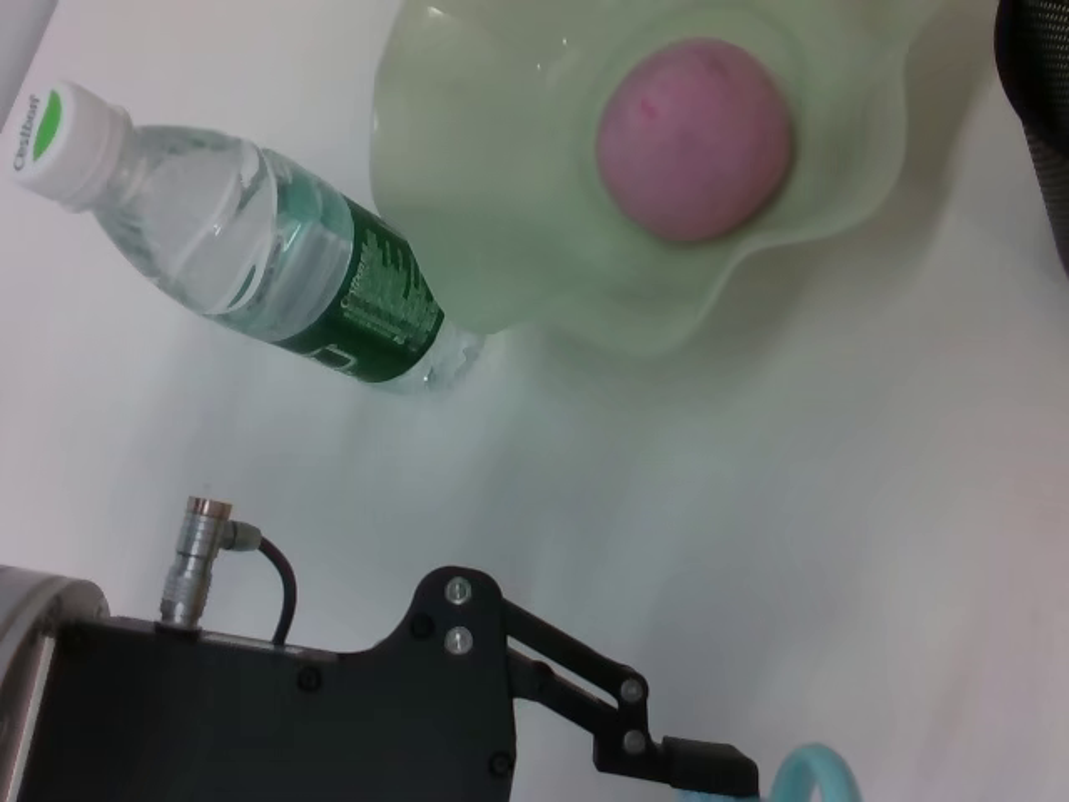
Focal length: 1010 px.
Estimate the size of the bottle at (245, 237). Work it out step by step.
Real size ~ 17.8 cm
Edges: (17, 137), (482, 341)
Size in pixels = sqrt((482 - 17)**2 + (341 - 137)**2) = 508 px
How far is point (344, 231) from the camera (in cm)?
33.9
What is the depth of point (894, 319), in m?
0.322
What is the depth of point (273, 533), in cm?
43.8
